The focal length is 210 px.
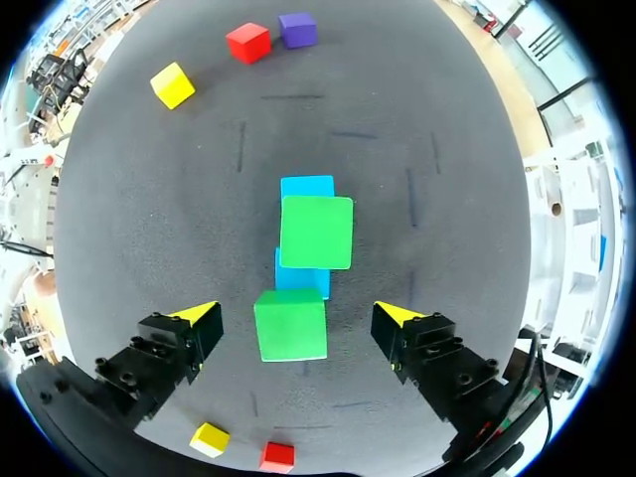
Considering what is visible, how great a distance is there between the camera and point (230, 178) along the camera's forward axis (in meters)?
0.144

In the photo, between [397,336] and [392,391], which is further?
[392,391]

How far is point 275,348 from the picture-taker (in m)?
0.082

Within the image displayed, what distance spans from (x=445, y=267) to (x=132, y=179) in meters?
0.288

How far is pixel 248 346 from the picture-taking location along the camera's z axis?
140 mm

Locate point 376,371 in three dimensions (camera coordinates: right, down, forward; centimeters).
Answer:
(6.0, 11.7, 14.0)

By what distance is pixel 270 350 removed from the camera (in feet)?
0.269

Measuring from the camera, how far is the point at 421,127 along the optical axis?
14.8cm

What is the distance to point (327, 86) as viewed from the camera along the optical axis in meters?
0.148

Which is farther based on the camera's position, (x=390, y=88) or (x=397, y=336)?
(x=390, y=88)

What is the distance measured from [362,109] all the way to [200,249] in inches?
6.66

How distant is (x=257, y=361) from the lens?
140 millimetres

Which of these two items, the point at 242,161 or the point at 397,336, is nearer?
the point at 397,336

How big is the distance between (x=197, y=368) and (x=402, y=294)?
0.143 metres

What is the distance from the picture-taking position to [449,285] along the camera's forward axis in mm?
144

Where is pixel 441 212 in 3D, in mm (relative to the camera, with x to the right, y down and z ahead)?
(112, -16, 146)

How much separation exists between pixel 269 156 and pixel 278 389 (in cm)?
18.6

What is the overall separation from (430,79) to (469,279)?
210 millimetres

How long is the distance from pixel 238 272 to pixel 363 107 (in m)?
0.163

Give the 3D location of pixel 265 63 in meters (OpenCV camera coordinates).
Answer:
(-0.037, -0.160, 0.149)

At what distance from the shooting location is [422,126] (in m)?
0.148
